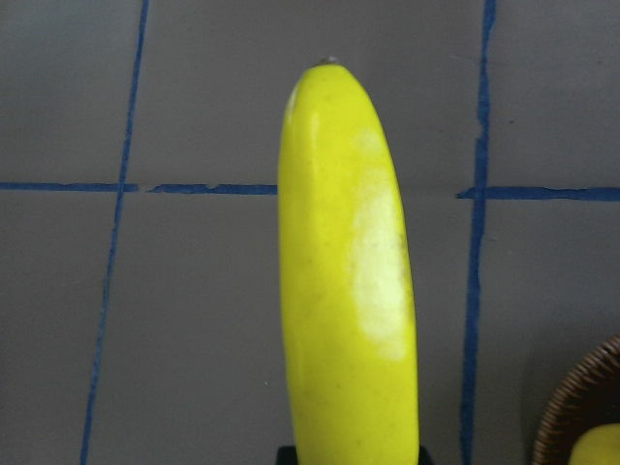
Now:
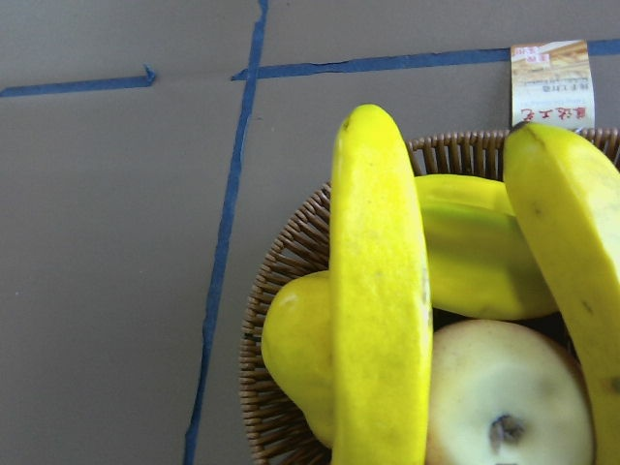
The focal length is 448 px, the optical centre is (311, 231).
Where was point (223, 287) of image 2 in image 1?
[474, 401]
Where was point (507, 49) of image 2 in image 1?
out of view
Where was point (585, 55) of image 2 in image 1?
out of view
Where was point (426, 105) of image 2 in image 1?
out of view
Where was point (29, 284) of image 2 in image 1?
[276, 379]
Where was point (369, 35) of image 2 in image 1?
[609, 161]
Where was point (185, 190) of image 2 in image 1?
[422, 305]
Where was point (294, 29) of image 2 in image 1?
[522, 149]
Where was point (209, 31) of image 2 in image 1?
[426, 146]
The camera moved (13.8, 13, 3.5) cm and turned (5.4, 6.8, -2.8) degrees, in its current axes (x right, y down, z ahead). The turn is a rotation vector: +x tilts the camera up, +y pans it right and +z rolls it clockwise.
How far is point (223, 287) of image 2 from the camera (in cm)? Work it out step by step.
Match in image 1: (474, 401)
Lens distortion: small
With the camera's turn undone = (474, 401) rotated by (-5.4, -6.8, 2.8) degrees = (412, 451)
Shift in x = 412 - 223 = 189 px
Pixels from centre = 412 - 311 = 101 px
Depth = (focal length * move right - pixels from centre * move ahead) / shift = (448 * 13.8 - 101 * 3.5) / 189 = (6182.4 - 353.5) / 189 = 5828.9 / 189 = 30.8 cm
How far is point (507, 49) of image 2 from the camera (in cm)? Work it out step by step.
Match in image 1: out of view, so can't triangulate
Depth ~ 28.5 cm
